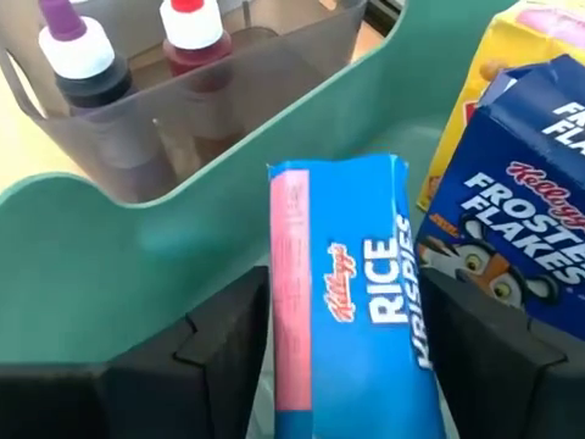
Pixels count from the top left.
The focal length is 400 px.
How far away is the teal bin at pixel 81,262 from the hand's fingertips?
9.0 centimetres
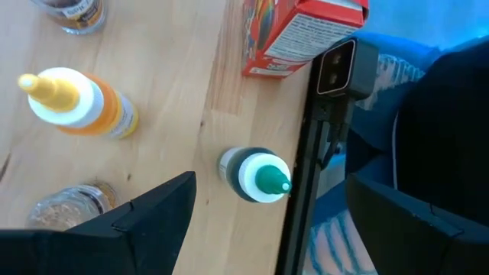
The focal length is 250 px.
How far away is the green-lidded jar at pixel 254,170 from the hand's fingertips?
2.7 centimetres
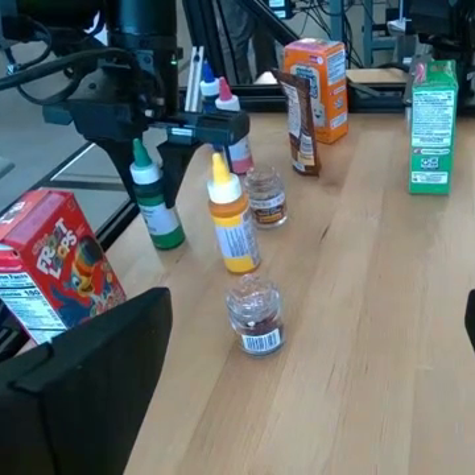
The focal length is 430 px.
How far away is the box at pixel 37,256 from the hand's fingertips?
25.7 centimetres
